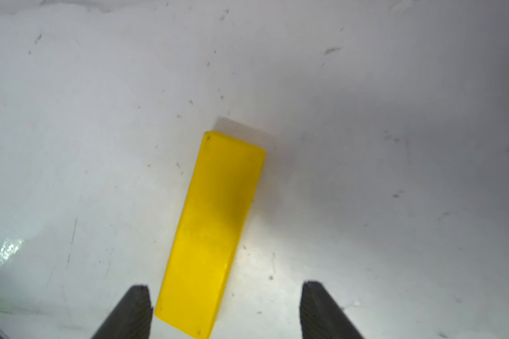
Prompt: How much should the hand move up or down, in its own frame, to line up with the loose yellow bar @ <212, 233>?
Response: 0.8in down

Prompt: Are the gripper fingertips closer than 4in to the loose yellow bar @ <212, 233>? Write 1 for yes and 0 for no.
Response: 1

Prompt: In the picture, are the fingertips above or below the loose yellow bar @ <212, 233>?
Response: below

